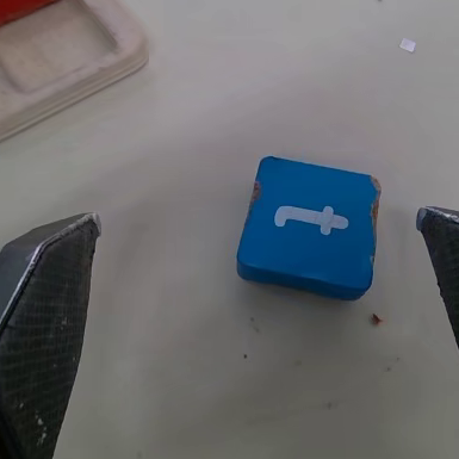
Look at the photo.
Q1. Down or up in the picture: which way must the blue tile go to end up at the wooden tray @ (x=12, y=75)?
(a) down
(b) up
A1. b

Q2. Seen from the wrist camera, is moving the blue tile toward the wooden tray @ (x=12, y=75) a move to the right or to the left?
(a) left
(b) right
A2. a

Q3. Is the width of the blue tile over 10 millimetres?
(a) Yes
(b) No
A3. a

